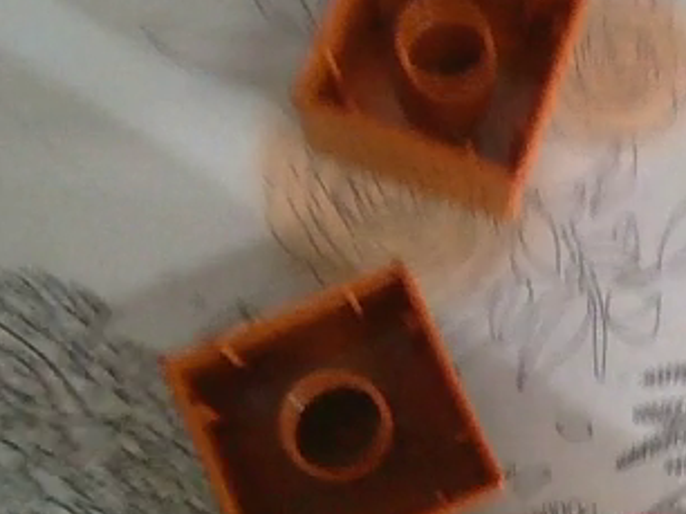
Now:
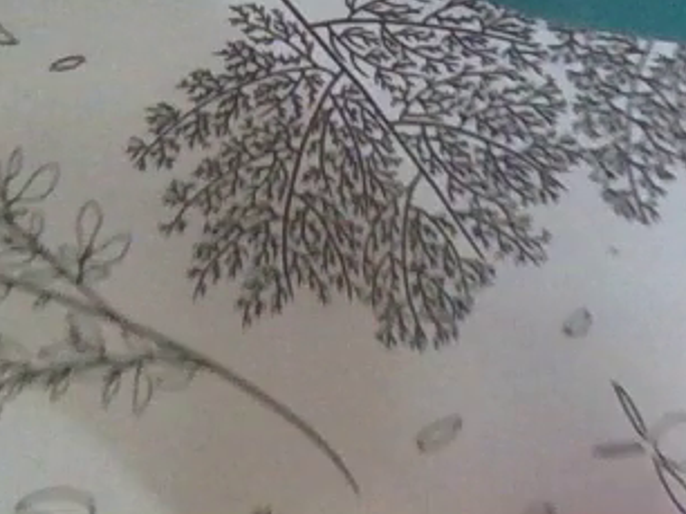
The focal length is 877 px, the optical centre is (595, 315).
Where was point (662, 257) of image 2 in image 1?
out of view
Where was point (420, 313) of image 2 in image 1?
out of view
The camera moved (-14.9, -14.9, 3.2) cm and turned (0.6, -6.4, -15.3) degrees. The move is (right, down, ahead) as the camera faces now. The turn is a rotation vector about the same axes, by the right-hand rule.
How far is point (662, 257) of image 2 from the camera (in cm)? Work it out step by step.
Match in image 1: out of view, so can't triangulate
Estimated depth ≈ 11.2 cm
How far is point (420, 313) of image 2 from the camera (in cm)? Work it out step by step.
Match in image 1: out of view, so can't triangulate
Estimated depth ≈ 10.7 cm
